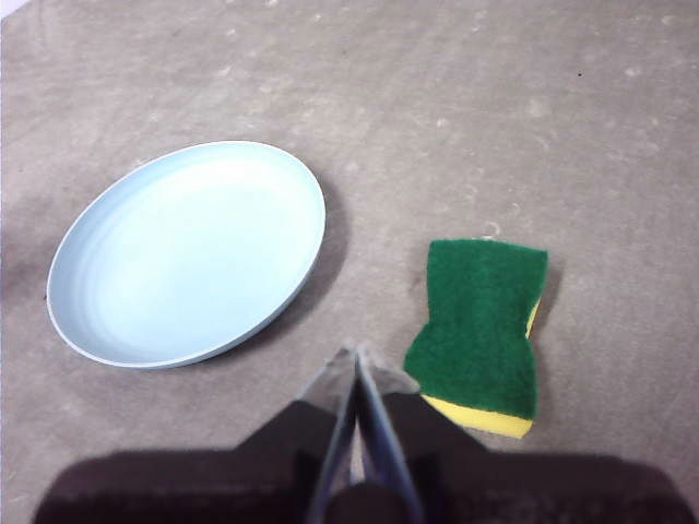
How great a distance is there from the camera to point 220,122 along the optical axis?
470 mm

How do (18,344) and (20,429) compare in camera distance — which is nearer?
(20,429)

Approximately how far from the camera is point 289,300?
0.30 metres

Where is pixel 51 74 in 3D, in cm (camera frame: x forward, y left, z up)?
(59.0, 36.6, 22.3)

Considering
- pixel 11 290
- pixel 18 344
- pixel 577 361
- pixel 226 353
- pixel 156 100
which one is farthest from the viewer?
pixel 156 100

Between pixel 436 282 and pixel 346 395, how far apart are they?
0.19 metres

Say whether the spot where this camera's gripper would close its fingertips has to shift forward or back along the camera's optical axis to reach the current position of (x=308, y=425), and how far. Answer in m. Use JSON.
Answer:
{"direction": "back", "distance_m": 0.047}

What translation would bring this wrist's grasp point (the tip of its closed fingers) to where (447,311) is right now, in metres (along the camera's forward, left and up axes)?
(0.141, -0.050, -0.003)

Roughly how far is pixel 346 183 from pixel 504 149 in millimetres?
125

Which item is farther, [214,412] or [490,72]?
[490,72]

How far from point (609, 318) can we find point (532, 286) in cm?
5.5

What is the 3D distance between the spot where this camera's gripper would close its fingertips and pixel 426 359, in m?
0.13

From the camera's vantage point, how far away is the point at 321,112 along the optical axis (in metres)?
0.45

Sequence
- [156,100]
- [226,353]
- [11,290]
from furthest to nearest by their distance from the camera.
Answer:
[156,100] > [11,290] > [226,353]

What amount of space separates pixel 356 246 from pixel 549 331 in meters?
0.14

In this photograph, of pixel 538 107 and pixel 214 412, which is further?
pixel 538 107

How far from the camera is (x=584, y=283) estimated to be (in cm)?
30.1

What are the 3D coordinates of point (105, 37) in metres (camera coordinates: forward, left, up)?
(0.625, 0.320, 0.282)

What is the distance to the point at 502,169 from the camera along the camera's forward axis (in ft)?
1.21

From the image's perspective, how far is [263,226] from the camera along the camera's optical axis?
1.220 ft

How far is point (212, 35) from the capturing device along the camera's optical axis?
0.58 meters

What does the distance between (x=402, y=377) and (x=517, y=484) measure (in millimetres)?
54

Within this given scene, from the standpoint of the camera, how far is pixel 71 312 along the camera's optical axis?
33.7cm

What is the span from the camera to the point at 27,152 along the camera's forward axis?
499mm

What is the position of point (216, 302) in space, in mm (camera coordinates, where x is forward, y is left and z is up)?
(336, 96, -29)

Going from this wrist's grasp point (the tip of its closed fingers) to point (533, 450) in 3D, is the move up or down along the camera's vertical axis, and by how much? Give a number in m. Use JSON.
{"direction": "down", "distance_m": 0.070}

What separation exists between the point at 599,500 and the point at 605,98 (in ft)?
1.35
